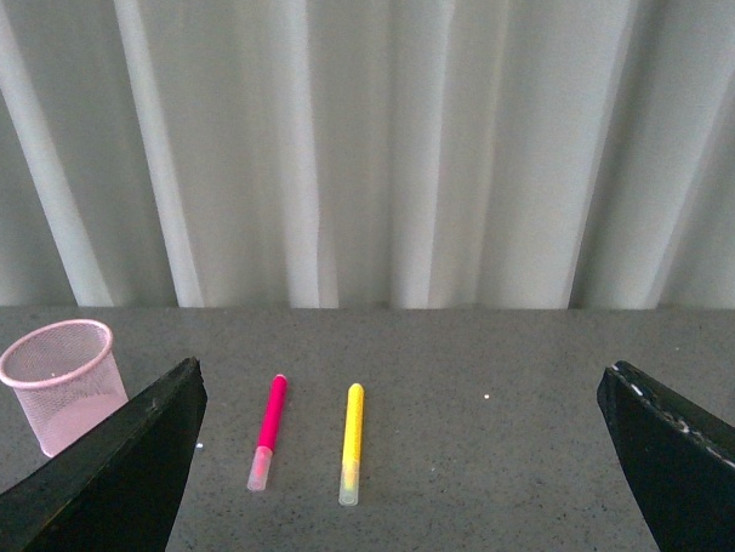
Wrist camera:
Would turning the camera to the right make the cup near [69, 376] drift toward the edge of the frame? Yes.
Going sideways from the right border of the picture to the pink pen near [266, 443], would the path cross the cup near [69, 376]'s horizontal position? No.
